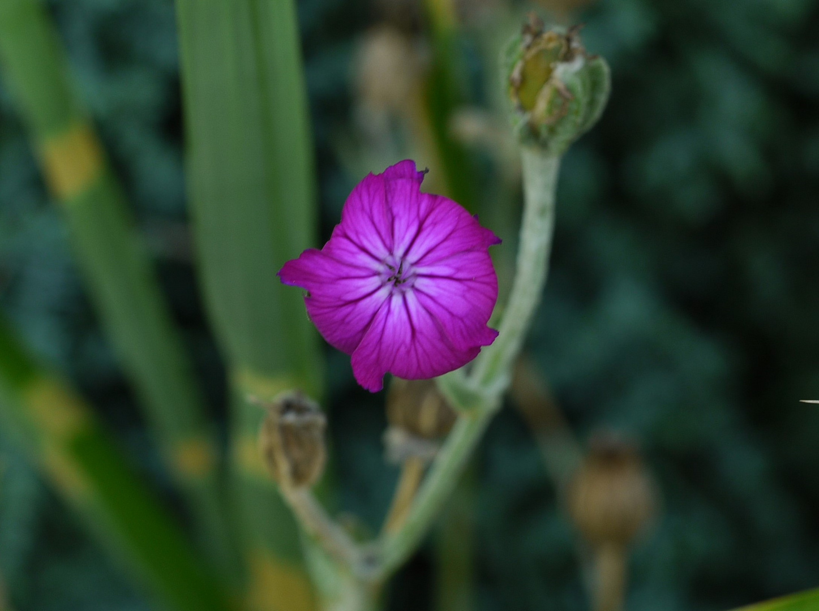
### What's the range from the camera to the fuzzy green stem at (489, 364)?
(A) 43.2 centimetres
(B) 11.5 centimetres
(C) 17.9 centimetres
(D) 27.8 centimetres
C

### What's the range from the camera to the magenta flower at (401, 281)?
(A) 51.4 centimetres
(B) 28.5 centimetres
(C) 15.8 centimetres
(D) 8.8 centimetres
C

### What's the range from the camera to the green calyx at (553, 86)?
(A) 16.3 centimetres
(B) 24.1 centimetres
A

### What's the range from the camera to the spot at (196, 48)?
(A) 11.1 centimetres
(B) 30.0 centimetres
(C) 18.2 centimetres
C

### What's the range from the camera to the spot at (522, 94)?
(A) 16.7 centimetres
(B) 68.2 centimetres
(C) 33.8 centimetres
A

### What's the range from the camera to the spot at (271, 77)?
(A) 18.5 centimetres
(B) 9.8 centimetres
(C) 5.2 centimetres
A

